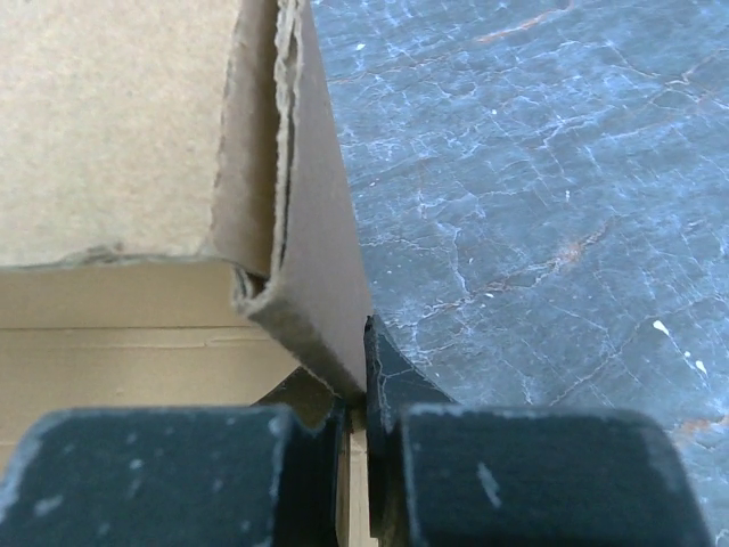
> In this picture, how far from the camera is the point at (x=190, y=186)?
approximately 5 cm
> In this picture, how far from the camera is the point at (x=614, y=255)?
approximately 24 cm
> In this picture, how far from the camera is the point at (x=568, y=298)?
approximately 23 cm
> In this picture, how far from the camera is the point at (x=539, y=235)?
approximately 25 cm
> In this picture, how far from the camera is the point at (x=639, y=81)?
approximately 29 cm
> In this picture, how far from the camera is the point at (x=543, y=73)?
approximately 29 cm
